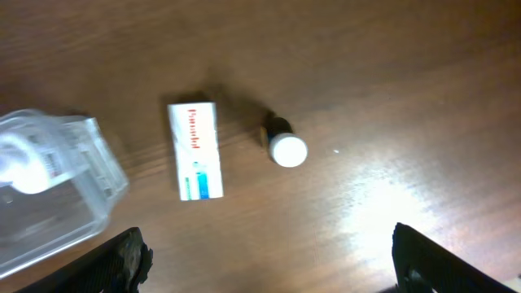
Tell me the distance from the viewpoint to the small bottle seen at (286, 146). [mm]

242

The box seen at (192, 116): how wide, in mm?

51

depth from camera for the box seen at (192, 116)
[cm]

31

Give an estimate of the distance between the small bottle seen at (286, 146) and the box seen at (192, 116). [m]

0.13

